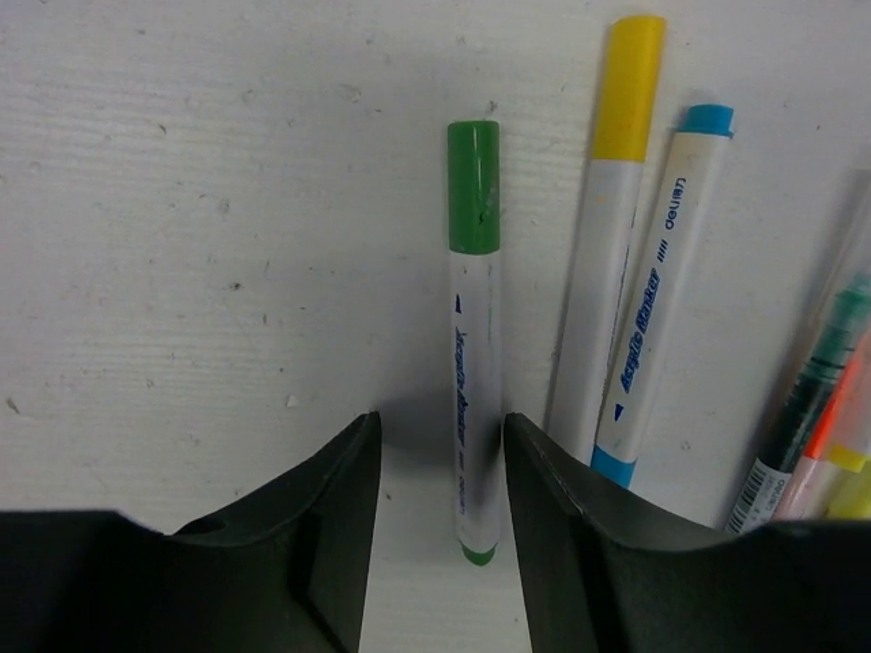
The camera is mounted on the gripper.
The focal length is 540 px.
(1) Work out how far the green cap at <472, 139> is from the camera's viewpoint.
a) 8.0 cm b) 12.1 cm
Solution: b)
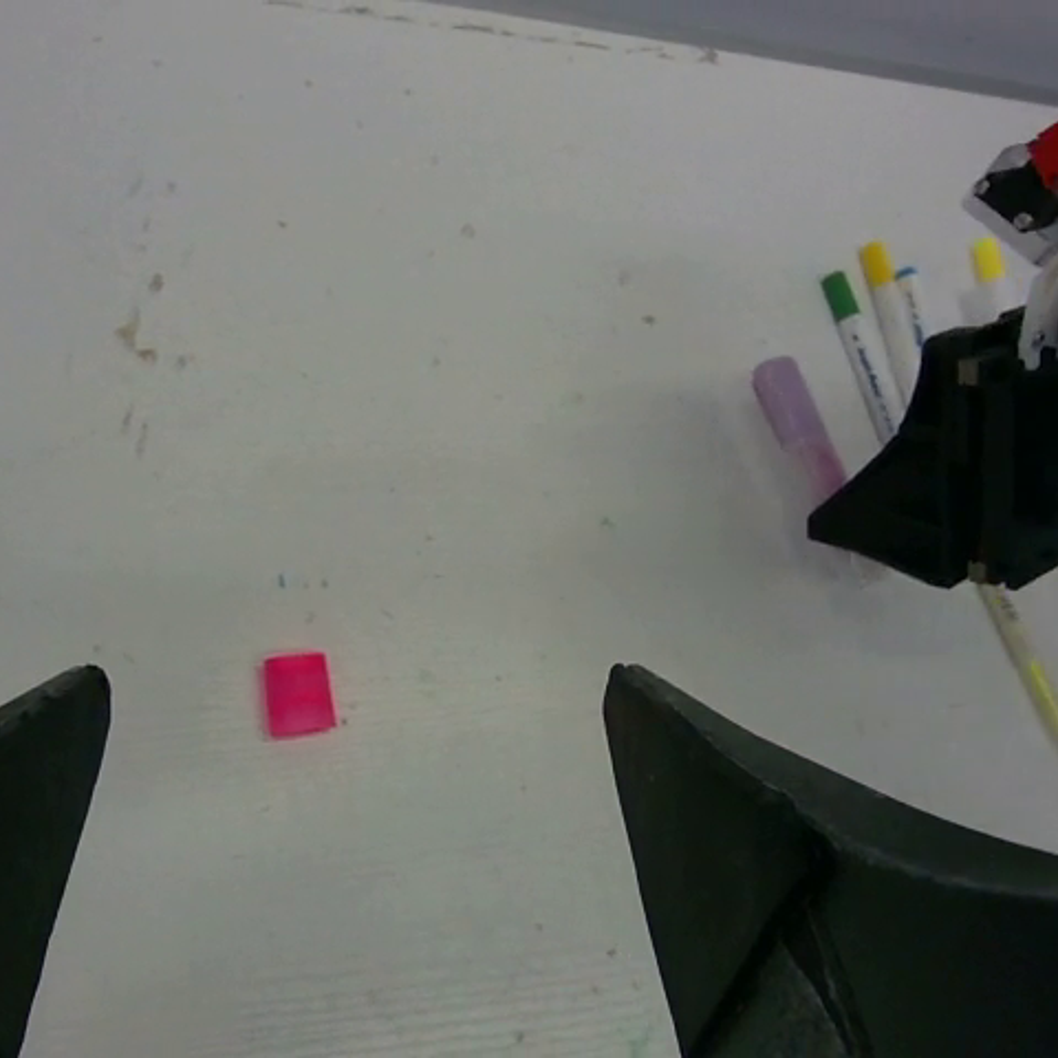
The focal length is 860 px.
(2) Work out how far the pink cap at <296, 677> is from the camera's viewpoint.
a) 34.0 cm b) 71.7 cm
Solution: a)
